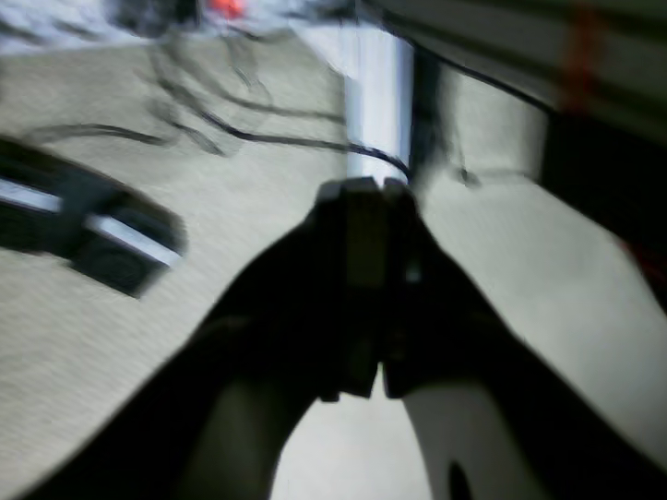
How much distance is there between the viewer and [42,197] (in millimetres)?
519

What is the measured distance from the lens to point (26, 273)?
1.827 ft

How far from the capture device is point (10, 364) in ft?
1.983

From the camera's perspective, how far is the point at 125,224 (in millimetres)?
552

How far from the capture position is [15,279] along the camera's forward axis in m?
0.557

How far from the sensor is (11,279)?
0.556 meters

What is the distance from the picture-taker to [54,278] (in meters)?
0.565
